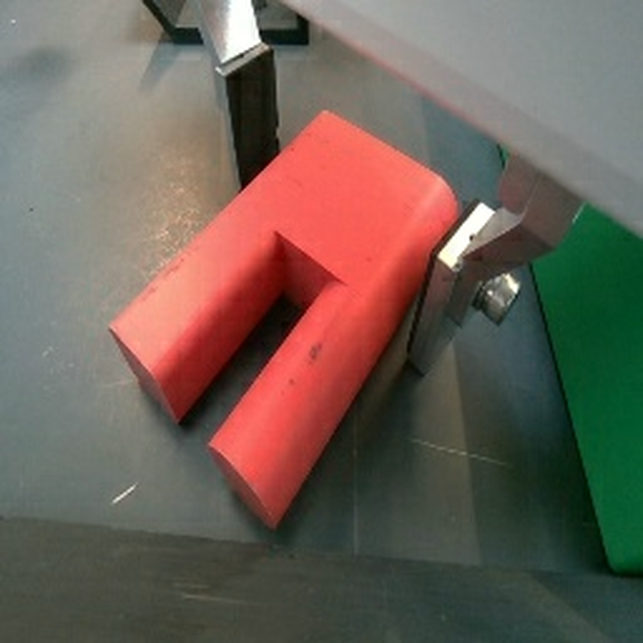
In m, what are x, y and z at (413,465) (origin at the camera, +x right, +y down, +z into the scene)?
(0.029, 0.032, 0.114)

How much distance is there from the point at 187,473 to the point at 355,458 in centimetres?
4.9

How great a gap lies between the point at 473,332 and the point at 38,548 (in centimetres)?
13.2

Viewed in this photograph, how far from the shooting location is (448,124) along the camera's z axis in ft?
0.620

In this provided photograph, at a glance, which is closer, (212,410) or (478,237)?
(478,237)

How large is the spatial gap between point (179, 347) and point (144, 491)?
0.110ft

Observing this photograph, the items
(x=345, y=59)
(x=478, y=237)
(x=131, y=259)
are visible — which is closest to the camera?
(x=478, y=237)

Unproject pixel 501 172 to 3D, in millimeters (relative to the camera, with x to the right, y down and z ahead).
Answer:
(83, -50, 172)

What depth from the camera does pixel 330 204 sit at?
0.133m

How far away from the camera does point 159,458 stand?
0.116m

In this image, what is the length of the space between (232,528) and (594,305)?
0.112m

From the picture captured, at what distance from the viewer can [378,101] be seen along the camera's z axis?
198 millimetres

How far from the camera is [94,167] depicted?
7.00 inches

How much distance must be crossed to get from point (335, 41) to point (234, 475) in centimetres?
20.1

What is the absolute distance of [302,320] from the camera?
11.2 cm

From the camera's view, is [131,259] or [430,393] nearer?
[430,393]

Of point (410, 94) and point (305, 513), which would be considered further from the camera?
point (410, 94)

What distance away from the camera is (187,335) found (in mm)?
109

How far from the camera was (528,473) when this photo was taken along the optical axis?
4.43 inches

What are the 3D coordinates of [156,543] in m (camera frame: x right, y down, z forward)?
(-0.038, 0.041, 0.095)

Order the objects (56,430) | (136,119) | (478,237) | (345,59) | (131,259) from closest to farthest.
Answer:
(478,237), (56,430), (131,259), (136,119), (345,59)

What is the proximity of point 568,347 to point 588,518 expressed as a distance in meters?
0.037

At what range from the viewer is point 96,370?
0.130m
